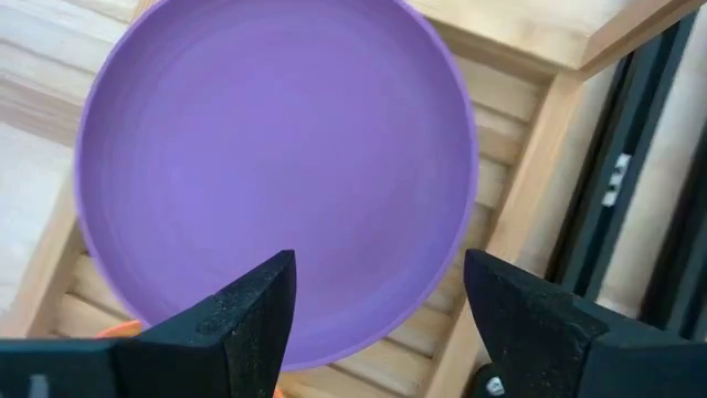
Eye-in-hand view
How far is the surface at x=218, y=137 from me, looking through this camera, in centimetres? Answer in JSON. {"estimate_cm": 19.9}
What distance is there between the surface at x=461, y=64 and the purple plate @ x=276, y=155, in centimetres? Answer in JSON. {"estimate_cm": 12.1}
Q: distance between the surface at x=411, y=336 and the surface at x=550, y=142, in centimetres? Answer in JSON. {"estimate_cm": 13.3}
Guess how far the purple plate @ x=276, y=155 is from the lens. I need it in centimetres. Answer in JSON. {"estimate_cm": 19.9}
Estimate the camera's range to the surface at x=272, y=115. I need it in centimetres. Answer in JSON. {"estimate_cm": 20.0}
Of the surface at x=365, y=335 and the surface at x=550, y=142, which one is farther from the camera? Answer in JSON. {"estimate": "surface at x=550, y=142"}
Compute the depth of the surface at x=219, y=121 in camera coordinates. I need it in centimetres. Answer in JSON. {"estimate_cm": 19.8}
